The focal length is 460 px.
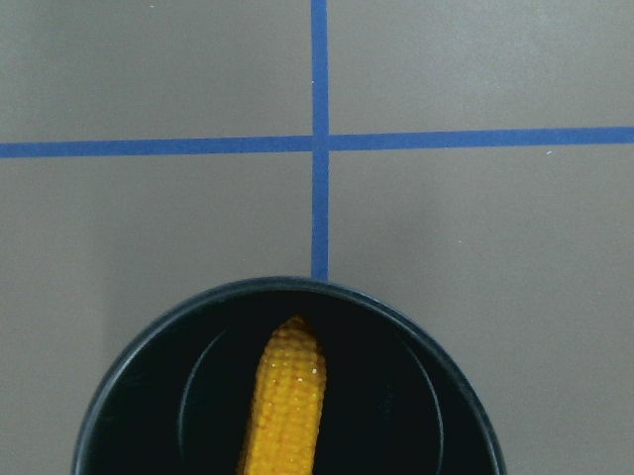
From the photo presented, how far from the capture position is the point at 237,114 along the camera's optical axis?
0.945 feet

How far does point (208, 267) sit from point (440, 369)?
6.17 inches

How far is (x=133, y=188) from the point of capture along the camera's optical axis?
0.952 ft

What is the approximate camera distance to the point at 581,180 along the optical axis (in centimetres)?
26.4

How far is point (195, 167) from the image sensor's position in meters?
0.287

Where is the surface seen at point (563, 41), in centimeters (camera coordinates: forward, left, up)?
(27.3, -14.7, 11.7)

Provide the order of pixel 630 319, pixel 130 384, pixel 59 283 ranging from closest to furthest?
pixel 130 384 < pixel 630 319 < pixel 59 283

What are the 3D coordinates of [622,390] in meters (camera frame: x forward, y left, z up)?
(0.251, -0.168, -0.085)

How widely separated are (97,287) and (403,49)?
241mm

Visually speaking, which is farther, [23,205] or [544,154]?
[23,205]

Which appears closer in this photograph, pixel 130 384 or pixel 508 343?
pixel 130 384

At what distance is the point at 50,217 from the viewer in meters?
0.294

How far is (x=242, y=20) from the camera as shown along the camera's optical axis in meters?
0.294

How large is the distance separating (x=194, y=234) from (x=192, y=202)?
0.79 inches

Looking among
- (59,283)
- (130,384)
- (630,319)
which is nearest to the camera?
(130,384)

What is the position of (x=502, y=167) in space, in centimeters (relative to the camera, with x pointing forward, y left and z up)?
(26.9, -10.9, 4.0)

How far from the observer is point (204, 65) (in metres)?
0.294

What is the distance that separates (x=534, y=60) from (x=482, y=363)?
7.16 inches

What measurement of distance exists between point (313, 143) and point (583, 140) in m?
0.159

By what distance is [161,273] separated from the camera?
28.3 cm

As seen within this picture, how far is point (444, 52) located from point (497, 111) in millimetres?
49

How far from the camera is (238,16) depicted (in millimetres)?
295

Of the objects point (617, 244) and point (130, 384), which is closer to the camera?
point (130, 384)
